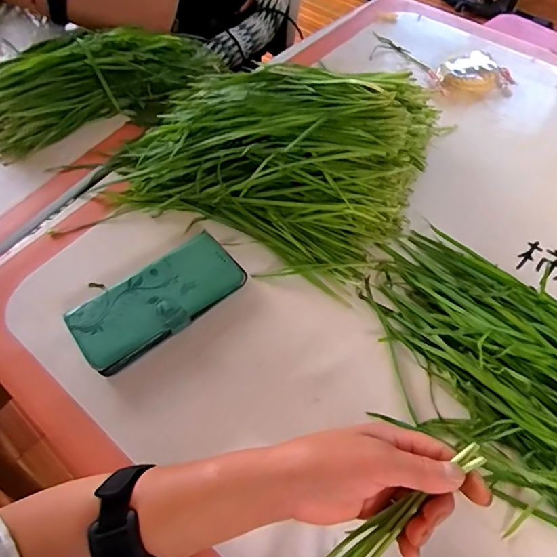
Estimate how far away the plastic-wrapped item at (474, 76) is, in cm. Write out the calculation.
Edge pixels: (434, 71), (515, 84)
Actual span ≈ 10.9 cm
Span in pixels = √((515 - 434)² + (84 - 71)²) = 82 px
Focal length ≈ 480 px
Distance from the camera = focal length × actual span / span in pixels = 480 × 10.9 / 82 = 63.8 cm
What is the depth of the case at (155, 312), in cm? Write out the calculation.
Edge pixels: (79, 349), (232, 257)
Actual span ≈ 17.3 cm
Span in pixels = √((232 - 79)² + (349 - 257)²) = 179 px
Distance from the camera = focal length × actual span / span in pixels = 480 × 17.3 / 179 = 46.4 cm
